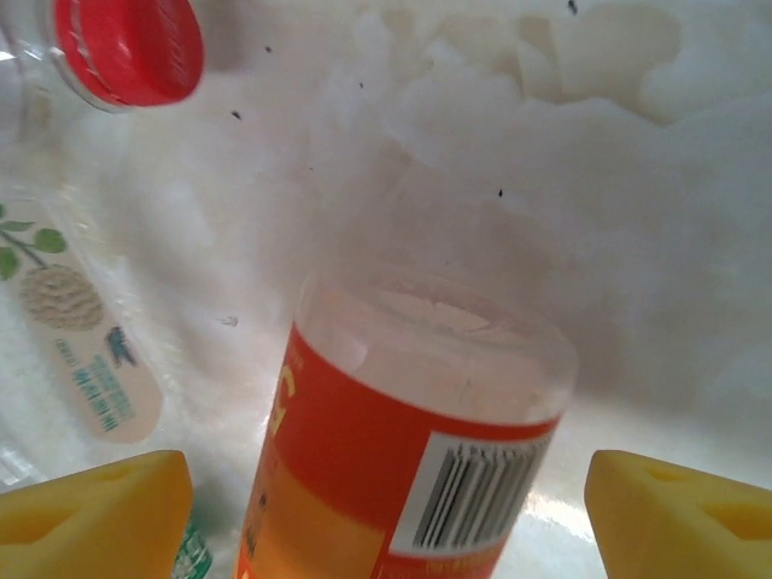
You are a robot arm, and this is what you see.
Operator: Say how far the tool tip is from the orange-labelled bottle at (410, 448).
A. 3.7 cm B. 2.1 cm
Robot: B
